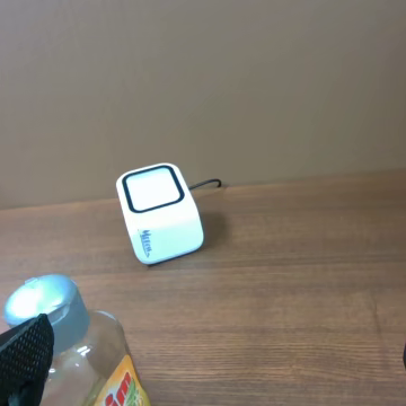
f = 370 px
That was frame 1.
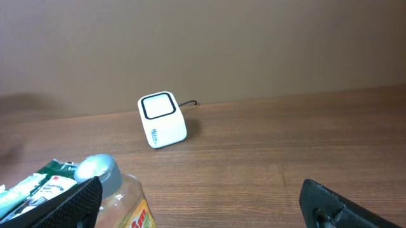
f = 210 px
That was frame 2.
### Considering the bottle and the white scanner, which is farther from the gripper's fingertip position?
white scanner

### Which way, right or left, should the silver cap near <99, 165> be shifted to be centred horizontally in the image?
right

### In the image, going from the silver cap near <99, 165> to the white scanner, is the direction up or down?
up

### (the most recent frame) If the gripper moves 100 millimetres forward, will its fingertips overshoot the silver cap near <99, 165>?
Yes

